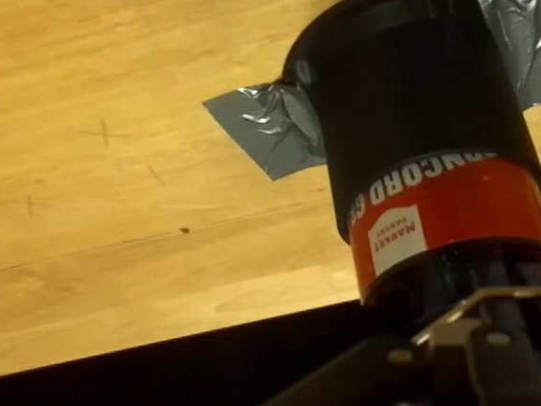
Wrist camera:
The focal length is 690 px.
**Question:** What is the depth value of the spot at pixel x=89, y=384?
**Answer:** 79.8 centimetres.

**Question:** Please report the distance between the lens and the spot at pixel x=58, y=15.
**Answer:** 25.2 centimetres.

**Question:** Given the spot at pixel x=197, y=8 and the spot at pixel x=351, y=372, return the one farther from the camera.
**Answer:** The spot at pixel x=197, y=8.

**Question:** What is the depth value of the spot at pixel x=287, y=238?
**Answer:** 41.5 centimetres.

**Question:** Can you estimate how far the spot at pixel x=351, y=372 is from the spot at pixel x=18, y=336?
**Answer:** 42.5 centimetres.

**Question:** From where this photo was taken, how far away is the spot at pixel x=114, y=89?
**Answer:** 28.7 centimetres.

